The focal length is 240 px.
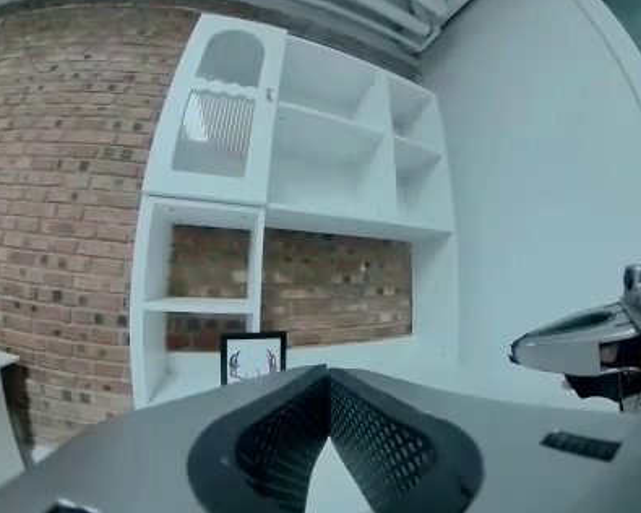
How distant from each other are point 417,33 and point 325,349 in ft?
5.836

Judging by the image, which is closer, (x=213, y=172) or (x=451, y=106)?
(x=213, y=172)

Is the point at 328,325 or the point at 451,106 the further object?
the point at 451,106

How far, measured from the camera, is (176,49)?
0.809 m

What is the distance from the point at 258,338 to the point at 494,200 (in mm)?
1139

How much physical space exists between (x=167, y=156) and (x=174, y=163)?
2.2 centimetres

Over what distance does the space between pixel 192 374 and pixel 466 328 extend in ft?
3.900

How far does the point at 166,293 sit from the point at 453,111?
165.4 centimetres

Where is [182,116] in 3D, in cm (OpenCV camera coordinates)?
(-35.9, -35.6, 53.0)

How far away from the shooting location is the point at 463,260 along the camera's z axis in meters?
1.133

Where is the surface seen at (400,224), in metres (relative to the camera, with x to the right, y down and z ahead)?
(0.259, -0.102, 0.770)

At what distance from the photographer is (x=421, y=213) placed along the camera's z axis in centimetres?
99.7

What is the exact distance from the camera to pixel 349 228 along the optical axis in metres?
0.823

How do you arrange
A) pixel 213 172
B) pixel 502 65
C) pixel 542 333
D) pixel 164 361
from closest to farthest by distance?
1. pixel 542 333
2. pixel 213 172
3. pixel 164 361
4. pixel 502 65

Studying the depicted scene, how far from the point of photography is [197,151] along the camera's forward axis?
55.0 cm

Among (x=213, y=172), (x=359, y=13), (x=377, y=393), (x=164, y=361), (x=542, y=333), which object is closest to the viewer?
(x=377, y=393)

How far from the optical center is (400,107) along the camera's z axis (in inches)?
39.19

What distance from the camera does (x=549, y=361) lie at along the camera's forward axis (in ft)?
0.461

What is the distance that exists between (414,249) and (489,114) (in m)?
0.813

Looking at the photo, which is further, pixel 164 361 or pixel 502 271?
pixel 502 271

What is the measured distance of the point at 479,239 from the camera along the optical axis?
105.3 centimetres

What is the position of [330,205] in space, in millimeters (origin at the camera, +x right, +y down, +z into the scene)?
(37, -199, 936)

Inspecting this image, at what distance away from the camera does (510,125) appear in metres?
0.873
